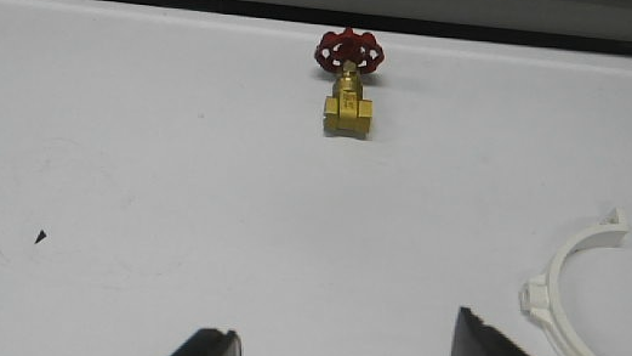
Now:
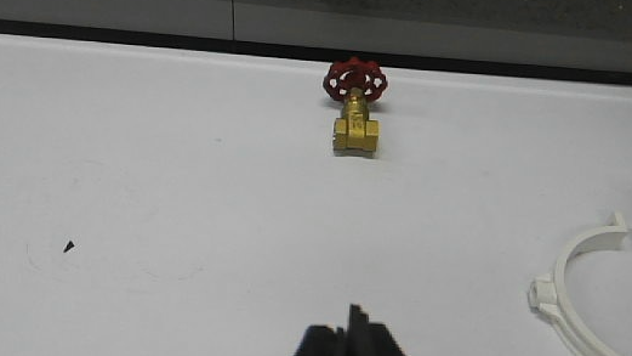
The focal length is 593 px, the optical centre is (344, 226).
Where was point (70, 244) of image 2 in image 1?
[42, 234]
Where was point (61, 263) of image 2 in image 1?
[32, 254]
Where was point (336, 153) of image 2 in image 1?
[327, 134]
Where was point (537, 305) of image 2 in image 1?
[529, 309]
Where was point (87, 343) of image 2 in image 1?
[60, 345]
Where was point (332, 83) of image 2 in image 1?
[325, 53]
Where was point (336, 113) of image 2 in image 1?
[328, 87]
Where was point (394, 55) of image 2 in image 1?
[394, 18]
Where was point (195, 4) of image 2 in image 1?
out of view
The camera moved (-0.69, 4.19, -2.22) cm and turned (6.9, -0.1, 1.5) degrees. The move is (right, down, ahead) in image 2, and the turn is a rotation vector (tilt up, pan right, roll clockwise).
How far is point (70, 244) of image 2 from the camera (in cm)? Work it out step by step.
Same point in image 1: (42, 234)
Lens distortion: small
Without the rotation = (42, 234) rotated by (-6.9, 0.1, -1.5) degrees = (42, 314)
Parallax in y = 314 - 244 = 70 px
Pixels from centre = 314 - 226 = 88 px
Depth = (focal length · move down - pixels from centre · move ahead) / parallax = (593 · 4.19 - 88 · (-2.22)) / 70 = (2484.67 - (-195.36)) / 70 = 2680.03 / 70 = 38.3 cm
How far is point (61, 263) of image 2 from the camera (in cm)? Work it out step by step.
Same point in image 1: (32, 254)
Lens distortion: small
Without the rotation = (32, 254) rotated by (-6.9, 0.1, -1.5) degrees = (31, 335)
Parallax in y = 335 - 263 = 72 px
Pixels from centre = 335 - 226 = 109 px
Depth = (focal length · move down - pixels from centre · move ahead) / parallax = (593 · 4.19 - 109 · (-2.22)) / 72 = (2484.67 - (-241.98)) / 72 = 2726.65 / 72 = 37.9 cm
